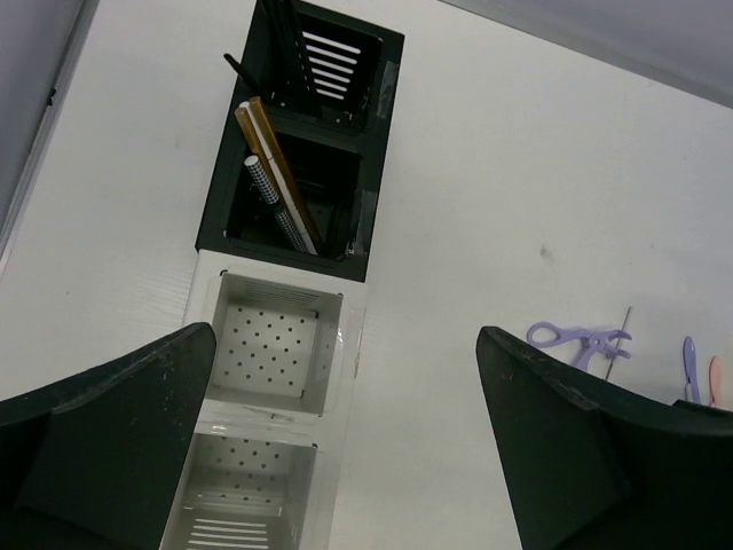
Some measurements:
measured distance the rack at (369, 214) to the spot at (671, 466): 24.7 cm
the rack at (369, 214) depth from viewpoint: 29.2 cm
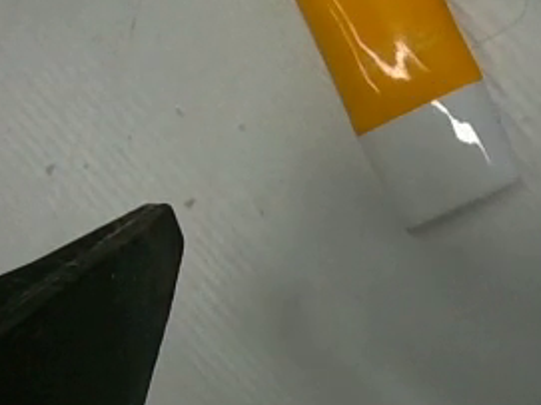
measured distance the spot at (84, 230) to the spot at (62, 196): 1.1 cm
the spot at (44, 8) depth from viewpoint: 22.3 cm
